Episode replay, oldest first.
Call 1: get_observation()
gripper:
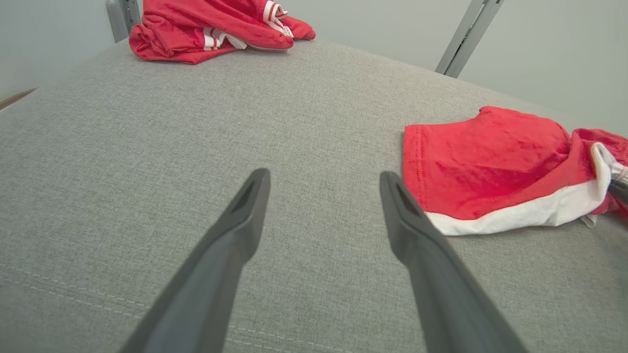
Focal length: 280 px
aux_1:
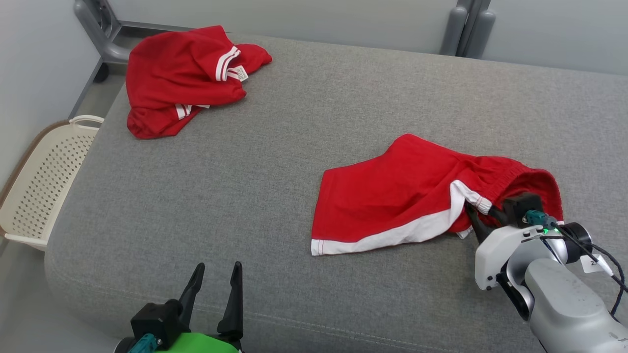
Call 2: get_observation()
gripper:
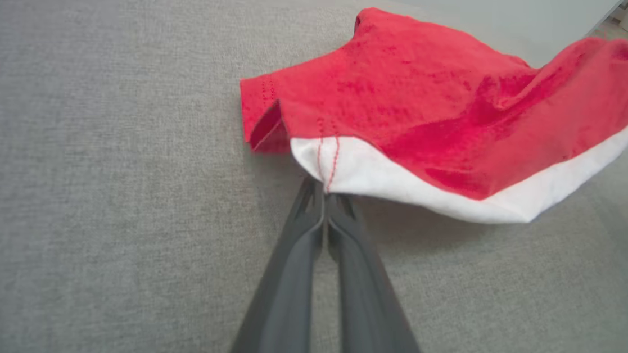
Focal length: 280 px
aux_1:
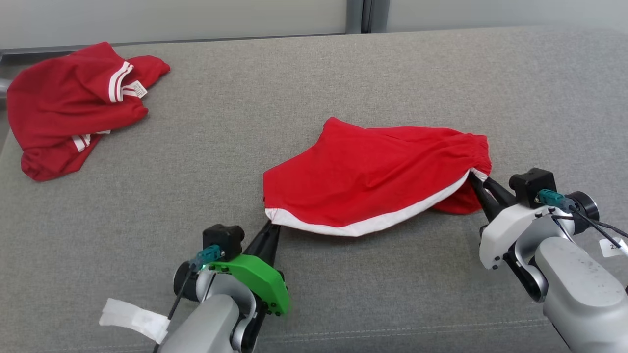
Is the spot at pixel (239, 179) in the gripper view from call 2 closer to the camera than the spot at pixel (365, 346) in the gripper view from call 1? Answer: Yes
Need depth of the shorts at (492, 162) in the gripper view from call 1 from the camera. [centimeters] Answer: 26.0
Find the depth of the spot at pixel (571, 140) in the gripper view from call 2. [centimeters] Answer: 15.5
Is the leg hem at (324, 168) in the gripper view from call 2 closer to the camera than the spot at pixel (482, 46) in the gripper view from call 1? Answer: Yes
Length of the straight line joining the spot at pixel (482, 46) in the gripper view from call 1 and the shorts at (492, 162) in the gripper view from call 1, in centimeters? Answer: 68.2
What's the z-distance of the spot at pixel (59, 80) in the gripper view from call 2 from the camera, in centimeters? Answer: 14.1
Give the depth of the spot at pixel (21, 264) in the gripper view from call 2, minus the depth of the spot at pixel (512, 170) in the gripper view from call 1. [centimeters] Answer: -16.0
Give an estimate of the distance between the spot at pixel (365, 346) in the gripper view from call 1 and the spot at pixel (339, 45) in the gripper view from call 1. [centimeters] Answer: 45.1
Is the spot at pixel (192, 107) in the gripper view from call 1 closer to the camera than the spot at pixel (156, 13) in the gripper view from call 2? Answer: No
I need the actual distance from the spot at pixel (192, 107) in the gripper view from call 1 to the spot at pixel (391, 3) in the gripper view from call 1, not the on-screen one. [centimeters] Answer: 68.6
